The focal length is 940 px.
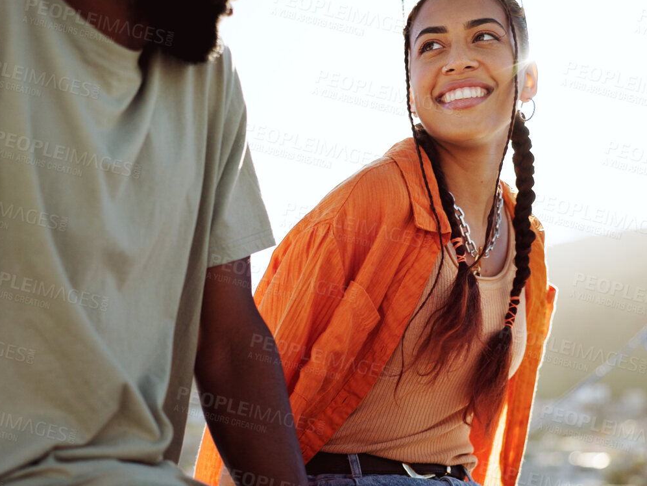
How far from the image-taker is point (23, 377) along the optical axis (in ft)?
4.02

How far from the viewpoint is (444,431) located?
222 centimetres

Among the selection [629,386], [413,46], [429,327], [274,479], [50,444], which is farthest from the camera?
[629,386]

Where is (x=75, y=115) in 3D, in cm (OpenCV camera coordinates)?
(-34, -18, 132)

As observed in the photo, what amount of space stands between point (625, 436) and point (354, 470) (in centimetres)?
219

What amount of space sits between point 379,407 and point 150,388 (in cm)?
90

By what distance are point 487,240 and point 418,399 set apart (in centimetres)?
54

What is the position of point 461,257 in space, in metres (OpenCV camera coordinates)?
(0.35, 0.04, 2.35)

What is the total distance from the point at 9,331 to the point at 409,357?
1.18 meters

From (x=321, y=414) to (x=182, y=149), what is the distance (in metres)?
0.85

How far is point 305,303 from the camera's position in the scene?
2.19 metres

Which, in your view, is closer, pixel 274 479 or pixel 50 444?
pixel 50 444

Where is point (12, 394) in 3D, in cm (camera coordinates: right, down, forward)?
(-40, 19, 121)

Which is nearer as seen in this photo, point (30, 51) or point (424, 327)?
point (30, 51)

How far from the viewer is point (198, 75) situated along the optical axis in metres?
1.59

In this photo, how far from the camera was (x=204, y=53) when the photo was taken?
152 centimetres

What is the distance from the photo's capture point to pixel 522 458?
2760 millimetres

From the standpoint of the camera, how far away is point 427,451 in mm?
2190

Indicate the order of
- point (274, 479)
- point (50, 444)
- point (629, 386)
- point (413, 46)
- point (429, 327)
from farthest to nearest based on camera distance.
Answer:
point (629, 386), point (413, 46), point (429, 327), point (274, 479), point (50, 444)

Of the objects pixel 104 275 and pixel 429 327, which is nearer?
pixel 104 275

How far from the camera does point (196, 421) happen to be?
3.59m

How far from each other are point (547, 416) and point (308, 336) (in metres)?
5.28

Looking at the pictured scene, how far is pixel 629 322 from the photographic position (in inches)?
2131
